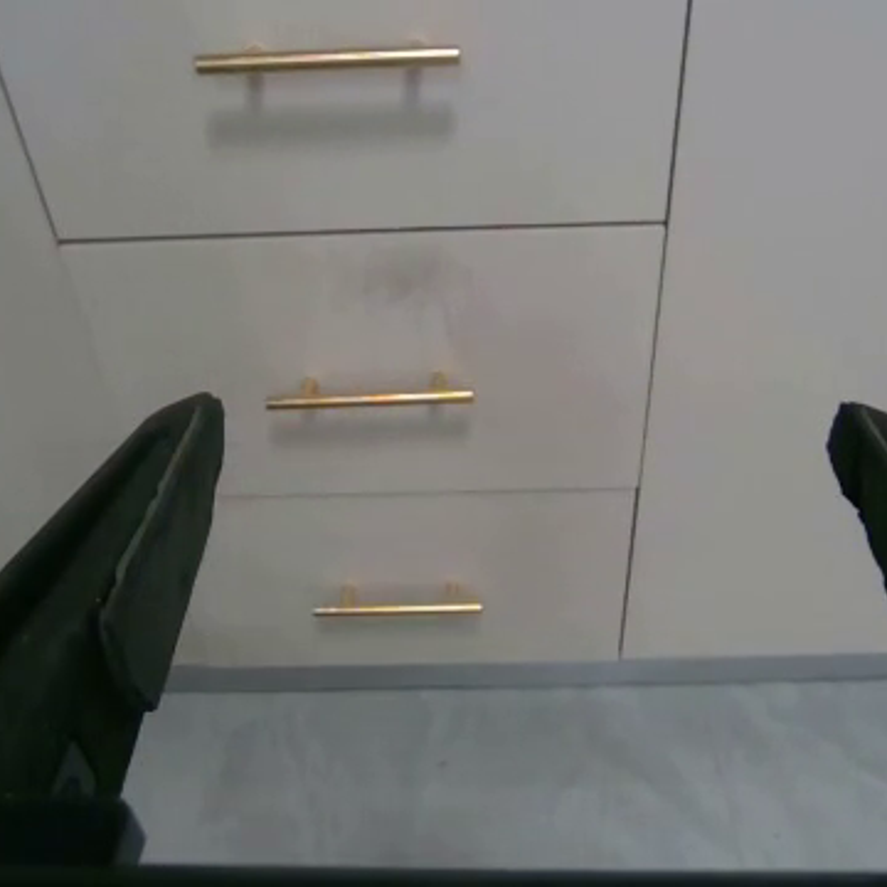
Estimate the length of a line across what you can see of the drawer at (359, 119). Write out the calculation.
Real size ≈ 39.8 cm
Edges: (18, 119), (673, 119)
Apparent size = 673 - 18 = 655 px
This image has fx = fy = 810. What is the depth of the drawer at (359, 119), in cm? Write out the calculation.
Distance = focal length × real size / apparent size = 810 × 39.8 / 655 = 49.2 cm
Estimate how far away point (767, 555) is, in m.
0.729
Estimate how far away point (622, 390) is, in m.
0.616
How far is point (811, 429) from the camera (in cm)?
64.2
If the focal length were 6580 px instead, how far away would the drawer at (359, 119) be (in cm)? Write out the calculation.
Distance = focal length × real size / apparent size = 6580 × 39.8 / 655 = 399.8 cm
